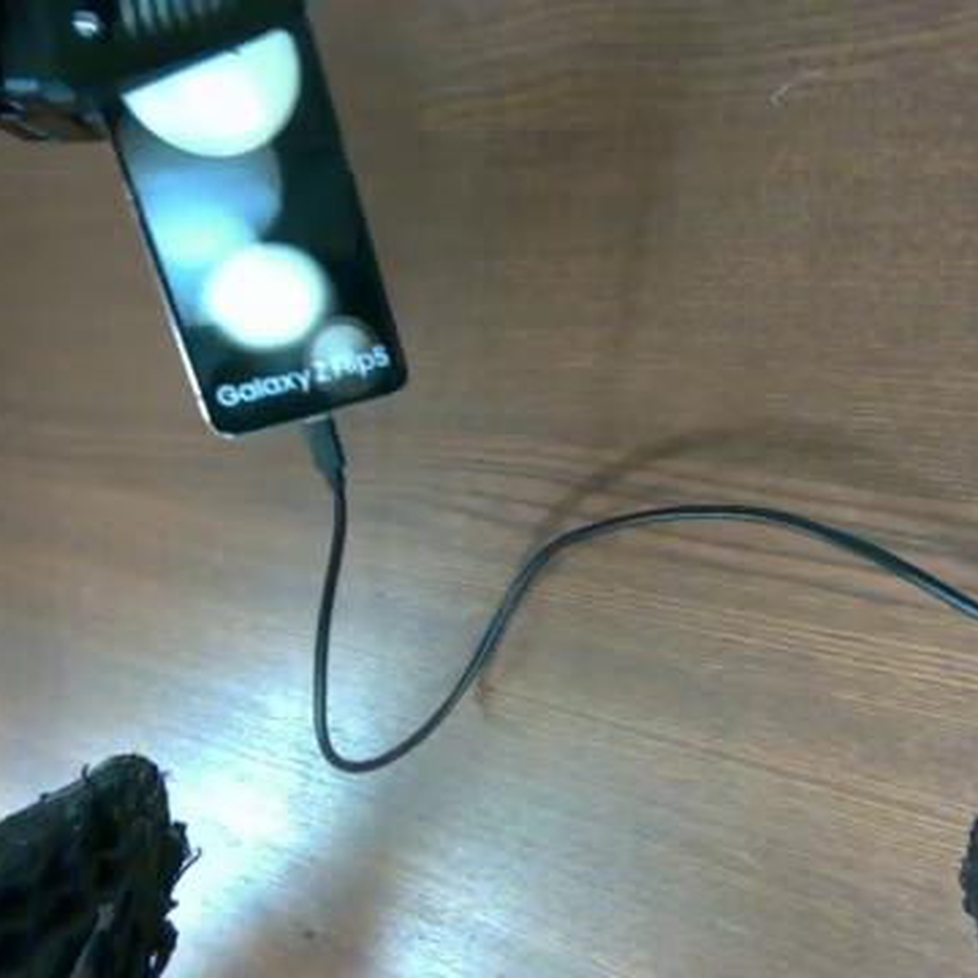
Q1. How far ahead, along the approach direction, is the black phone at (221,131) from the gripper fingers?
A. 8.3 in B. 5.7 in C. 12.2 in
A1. A

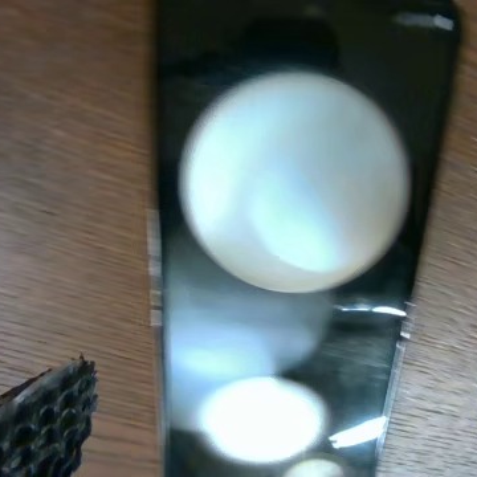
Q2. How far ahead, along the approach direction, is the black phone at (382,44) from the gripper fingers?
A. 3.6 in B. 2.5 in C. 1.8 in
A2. C

